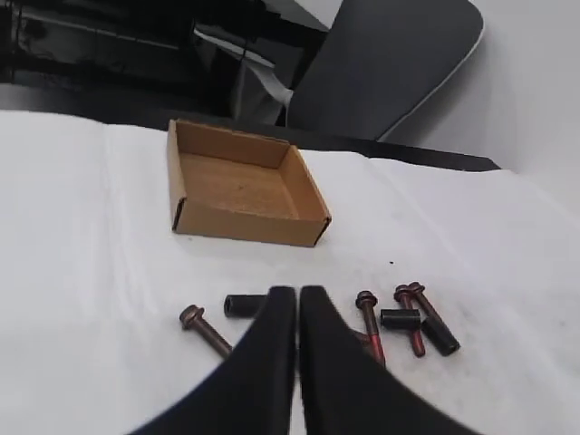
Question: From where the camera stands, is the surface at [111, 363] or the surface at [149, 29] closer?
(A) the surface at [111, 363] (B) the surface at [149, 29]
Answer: (A) the surface at [111, 363]

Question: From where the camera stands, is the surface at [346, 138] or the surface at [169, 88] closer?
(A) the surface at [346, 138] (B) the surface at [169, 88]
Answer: (A) the surface at [346, 138]

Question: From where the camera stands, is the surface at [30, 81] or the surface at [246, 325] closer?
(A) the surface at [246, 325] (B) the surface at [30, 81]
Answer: (A) the surface at [246, 325]

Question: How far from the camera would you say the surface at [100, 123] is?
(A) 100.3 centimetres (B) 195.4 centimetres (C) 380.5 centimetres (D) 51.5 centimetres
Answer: (D) 51.5 centimetres

